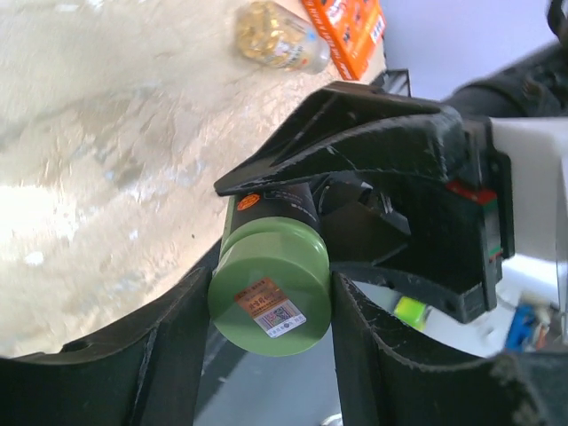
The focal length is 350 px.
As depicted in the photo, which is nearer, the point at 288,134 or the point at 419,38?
the point at 288,134

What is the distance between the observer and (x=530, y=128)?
11.2 cm

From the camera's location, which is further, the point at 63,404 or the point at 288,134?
the point at 288,134

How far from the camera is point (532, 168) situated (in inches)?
4.57

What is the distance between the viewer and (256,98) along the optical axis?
360mm

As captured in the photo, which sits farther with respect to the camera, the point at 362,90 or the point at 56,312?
the point at 56,312

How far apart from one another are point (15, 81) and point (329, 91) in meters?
0.19

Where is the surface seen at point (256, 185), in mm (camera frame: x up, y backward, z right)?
(15, -169, -16)

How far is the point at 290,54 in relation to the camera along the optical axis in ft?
1.05

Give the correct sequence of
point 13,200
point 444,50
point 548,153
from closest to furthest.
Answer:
point 548,153
point 13,200
point 444,50

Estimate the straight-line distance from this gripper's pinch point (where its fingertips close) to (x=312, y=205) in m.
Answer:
0.05

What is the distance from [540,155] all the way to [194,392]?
13.2cm

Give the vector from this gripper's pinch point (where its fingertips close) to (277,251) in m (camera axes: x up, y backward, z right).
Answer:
(0.011, 0.021, 0.004)

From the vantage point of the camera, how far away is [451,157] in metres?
0.11

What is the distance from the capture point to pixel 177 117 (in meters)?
0.29

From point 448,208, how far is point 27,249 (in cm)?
26.2

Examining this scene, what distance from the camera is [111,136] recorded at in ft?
0.85

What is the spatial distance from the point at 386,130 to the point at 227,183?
0.292 feet

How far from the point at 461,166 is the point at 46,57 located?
249mm

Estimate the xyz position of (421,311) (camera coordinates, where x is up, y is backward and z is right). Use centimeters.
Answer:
(-22.2, -80.4, 30.7)

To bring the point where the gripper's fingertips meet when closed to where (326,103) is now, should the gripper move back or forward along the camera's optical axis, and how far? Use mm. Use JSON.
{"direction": "forward", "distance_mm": 27}

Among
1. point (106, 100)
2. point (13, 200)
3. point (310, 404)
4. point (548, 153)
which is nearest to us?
point (548, 153)

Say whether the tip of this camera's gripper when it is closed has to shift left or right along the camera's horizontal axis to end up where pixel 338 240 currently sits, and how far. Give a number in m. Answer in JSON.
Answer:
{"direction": "right", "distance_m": 0.036}

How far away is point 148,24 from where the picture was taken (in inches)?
10.20

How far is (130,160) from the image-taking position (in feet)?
0.90

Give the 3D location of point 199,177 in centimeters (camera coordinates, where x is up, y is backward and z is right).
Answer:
(3.6, -32.8, -8.6)

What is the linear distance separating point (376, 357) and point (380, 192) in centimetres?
13.8
